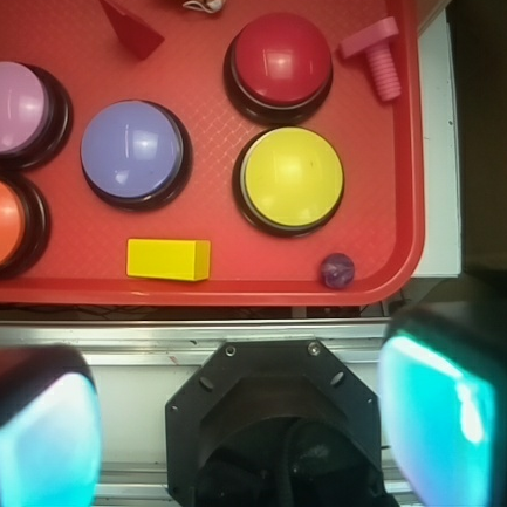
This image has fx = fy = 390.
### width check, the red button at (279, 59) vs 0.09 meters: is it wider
no

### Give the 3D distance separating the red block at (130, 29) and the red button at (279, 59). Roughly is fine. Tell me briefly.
My estimate is 0.11 meters.

